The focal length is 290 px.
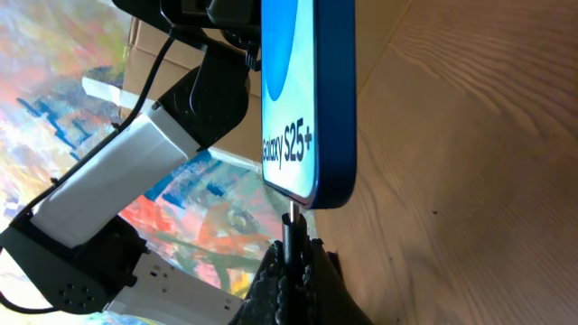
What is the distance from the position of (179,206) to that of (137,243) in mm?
715

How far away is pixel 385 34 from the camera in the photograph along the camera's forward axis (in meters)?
0.744

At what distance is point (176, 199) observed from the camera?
1.039 metres

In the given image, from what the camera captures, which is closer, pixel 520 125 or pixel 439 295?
pixel 520 125

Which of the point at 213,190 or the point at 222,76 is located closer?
the point at 222,76

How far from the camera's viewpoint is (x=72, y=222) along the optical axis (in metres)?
0.284

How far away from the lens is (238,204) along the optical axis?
1.046 metres

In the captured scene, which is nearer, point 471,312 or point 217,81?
point 217,81

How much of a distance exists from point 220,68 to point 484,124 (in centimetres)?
34.1

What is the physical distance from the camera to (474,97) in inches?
15.97

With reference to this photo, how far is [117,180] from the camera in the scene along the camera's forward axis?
26.9cm

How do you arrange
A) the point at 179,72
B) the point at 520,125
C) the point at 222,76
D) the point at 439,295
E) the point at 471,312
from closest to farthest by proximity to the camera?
the point at 222,76 → the point at 471,312 → the point at 520,125 → the point at 439,295 → the point at 179,72

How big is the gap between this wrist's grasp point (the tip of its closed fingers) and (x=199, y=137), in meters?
0.180

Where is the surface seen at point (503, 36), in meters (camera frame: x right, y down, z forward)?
(0.295, -0.169, 0.394)

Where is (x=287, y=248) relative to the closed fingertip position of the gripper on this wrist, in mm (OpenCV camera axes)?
(1, -9, -10)

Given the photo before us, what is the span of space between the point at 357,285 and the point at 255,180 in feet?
1.837

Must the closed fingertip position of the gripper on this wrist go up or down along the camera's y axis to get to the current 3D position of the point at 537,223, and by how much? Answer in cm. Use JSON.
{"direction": "down", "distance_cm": 2.5}

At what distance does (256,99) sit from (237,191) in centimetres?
35.6

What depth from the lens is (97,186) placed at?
0.270m

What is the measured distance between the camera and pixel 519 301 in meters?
0.269

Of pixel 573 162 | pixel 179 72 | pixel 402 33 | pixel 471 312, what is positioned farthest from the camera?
pixel 179 72

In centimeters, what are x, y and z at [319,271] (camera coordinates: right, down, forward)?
(0.8, 2.8, 7.3)

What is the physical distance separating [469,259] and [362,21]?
0.611 metres

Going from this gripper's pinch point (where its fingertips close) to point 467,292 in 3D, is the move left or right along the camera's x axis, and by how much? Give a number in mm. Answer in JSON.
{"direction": "right", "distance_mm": 199}

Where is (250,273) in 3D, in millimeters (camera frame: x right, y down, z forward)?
(-146, 461, 1194)

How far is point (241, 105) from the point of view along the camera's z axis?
24.1 centimetres

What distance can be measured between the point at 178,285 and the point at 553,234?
0.401 m
